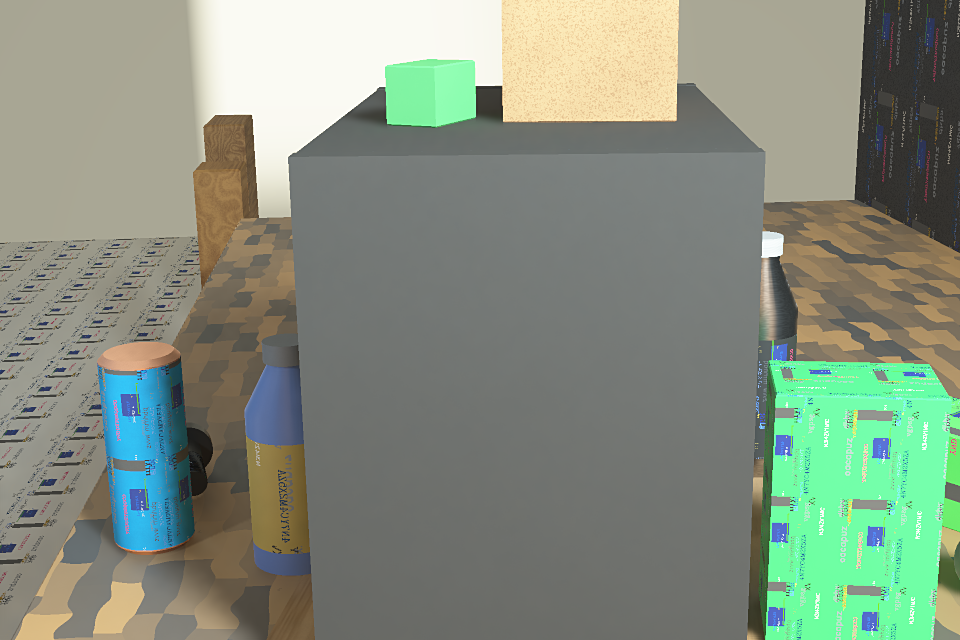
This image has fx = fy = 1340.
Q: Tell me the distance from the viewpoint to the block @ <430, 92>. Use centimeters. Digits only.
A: 73.1
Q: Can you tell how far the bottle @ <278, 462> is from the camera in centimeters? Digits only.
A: 83.5
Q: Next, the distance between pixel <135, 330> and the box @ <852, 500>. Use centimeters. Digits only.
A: 355.0
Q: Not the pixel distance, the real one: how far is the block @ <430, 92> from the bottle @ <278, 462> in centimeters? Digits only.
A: 25.6
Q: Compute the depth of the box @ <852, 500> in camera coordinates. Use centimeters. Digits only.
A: 73.0
